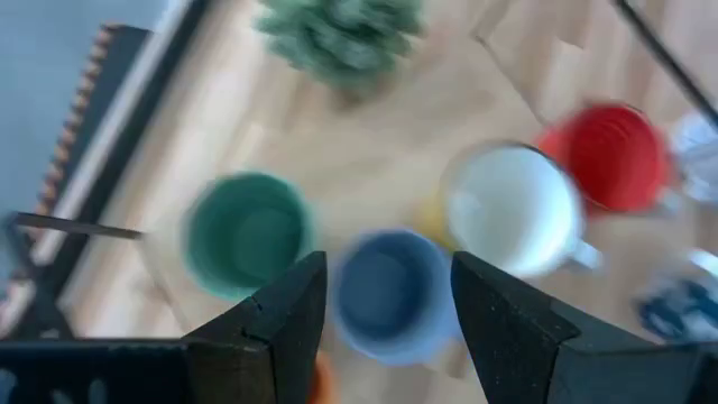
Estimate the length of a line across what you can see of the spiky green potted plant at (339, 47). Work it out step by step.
Physical size ≈ 13.2 cm
Edges: (269, 47), (410, 47)
Size in pixels = 410 − 269 = 141 px
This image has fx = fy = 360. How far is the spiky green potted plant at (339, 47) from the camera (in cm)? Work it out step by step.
Distance = focal length × physical size / size in pixels = 360 × 13.2 / 141 = 33.7 cm
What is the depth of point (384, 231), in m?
0.248
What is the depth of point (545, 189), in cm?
24.9
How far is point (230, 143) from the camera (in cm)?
39.4
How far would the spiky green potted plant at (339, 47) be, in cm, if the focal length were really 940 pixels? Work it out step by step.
Distance = focal length × physical size / size in pixels = 940 × 13.2 / 141 = 88.0 cm
